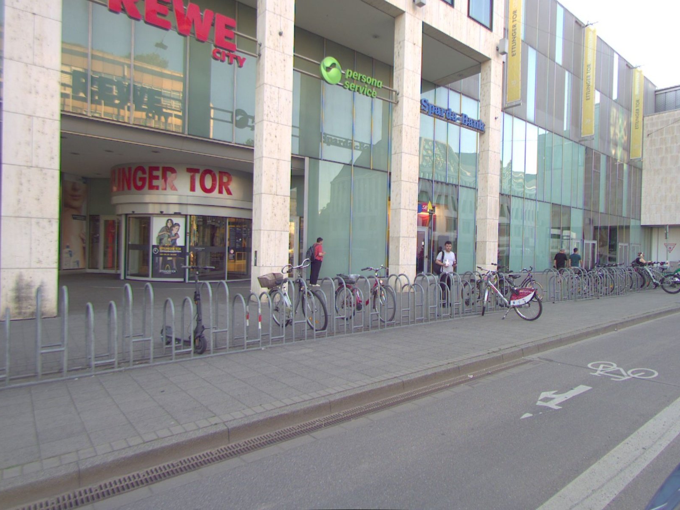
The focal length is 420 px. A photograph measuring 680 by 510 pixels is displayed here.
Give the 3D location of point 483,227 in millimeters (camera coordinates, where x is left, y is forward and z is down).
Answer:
(-5964, 17304, -1112)

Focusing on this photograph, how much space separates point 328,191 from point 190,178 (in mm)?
5005

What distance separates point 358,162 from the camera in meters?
17.1

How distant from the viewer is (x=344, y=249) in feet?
54.9

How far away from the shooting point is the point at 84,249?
64.2 feet

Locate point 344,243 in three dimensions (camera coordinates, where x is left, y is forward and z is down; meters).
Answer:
(-0.21, 16.80, -0.43)

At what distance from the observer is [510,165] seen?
23.9 m

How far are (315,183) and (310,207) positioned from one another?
2.91 ft

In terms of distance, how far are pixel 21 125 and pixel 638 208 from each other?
45278mm

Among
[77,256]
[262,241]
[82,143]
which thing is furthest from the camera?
[77,256]

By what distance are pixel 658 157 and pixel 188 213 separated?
41044 mm

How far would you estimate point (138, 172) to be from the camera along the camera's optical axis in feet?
50.1

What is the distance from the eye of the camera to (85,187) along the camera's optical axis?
19.5 meters

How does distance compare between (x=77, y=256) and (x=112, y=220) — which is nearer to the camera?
(x=77, y=256)

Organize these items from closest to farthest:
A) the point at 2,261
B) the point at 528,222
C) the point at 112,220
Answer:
the point at 2,261 → the point at 112,220 → the point at 528,222

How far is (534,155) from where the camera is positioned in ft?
83.9

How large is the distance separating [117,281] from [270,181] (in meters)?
7.54

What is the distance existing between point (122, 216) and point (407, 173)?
35.2 feet

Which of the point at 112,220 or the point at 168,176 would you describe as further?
the point at 112,220

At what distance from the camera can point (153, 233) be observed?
15.7 metres

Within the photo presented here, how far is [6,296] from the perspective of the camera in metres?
7.86

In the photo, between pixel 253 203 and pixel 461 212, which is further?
pixel 461 212

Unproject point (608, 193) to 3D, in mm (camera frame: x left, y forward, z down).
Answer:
(-21358, 32581, -4729)
